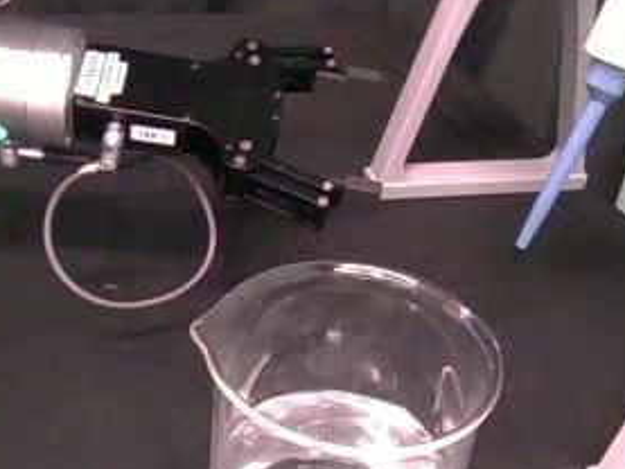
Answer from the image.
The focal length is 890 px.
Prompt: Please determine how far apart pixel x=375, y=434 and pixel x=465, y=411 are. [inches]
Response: 1.7

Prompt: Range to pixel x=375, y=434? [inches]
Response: 12.5

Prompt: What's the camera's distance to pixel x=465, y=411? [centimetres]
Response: 28.6

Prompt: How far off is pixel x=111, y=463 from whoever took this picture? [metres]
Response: 0.382

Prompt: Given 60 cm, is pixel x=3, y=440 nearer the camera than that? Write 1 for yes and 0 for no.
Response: 1

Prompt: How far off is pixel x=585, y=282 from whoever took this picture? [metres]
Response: 0.547

